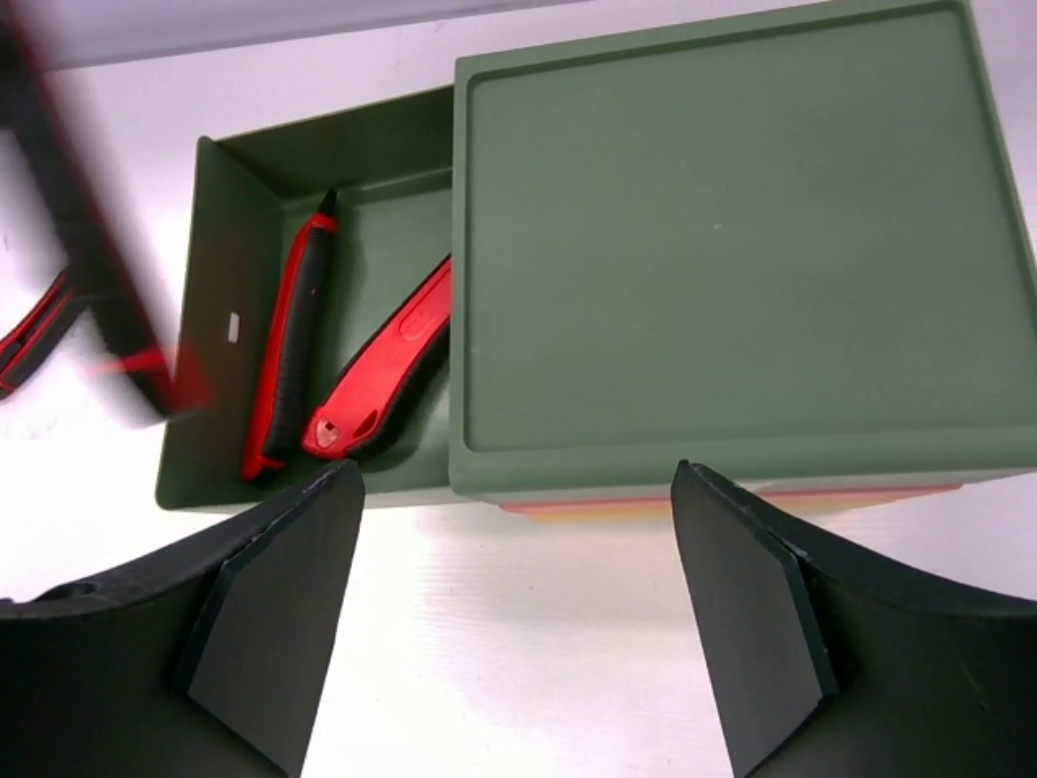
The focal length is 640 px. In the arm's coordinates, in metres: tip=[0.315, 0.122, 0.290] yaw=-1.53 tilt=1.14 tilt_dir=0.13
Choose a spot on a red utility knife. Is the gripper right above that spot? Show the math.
Red utility knife: at (350, 420)
Where the gripper would land: (598, 535)
Error right in the image ≈ -0.101 m
Error up in the image ≈ 0.045 m
Image right, in the arm's axes = (cos(yaw), sin(yaw)) = (cos(-1.53), sin(-1.53)) = (0.041, -0.999)
Image up, in the arm's axes = (-sin(yaw), cos(yaw)) = (0.999, 0.041)
Move = error right * image right + error up * image up = -0.101 * (0.041, -0.999) + 0.045 * (0.999, 0.041) = (0.041, 0.103) m
New position = tip + move = (0.315, 0.122) + (0.041, 0.103) = (0.356, 0.225) m
Distance to move = sqrt(0.041^2 + 0.103^2) = 0.111 m
Lined up (within 0.02 m)? 0.111 >= 0.02, so no
